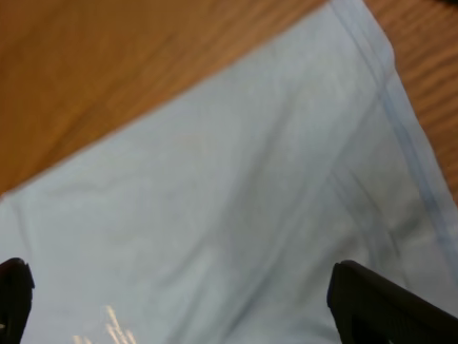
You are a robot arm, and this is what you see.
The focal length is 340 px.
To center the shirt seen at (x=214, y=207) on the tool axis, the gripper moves 24 mm to the right and 70 mm down.
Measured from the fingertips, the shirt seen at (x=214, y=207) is 160 mm away.
